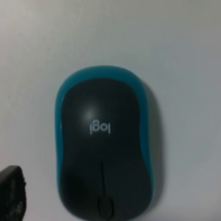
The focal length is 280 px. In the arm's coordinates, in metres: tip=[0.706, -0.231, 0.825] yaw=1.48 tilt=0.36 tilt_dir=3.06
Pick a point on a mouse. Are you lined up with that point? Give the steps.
Mouse: pixel (104, 142)
Where the gripper would land: (127, 166)
Gap right in the image ≈ -0.012 m
Gap up in the image ≈ 0.013 m
Image right, in the arm's axes = (cos(yaw), sin(yaw)) = (cos(1.48), sin(1.48)) = (0.091, 0.996)
Image up, in the arm's axes = (-sin(yaw), cos(yaw)) = (-0.996, 0.091)
Move = gap right * image right + gap up * image up = -0.012 * (0.091, 0.996) + 0.013 * (-0.996, 0.091) = (-0.014, -0.011) m
Goal = tip + move = (0.706, -0.231) + (-0.014, -0.011) = (0.692, -0.242) m
Distance to move = sqrt((-0.014)^2 + (-0.011)^2) = 0.018 m
Lined up (within 0.02 m)? 0.018 < 0.02, so yes
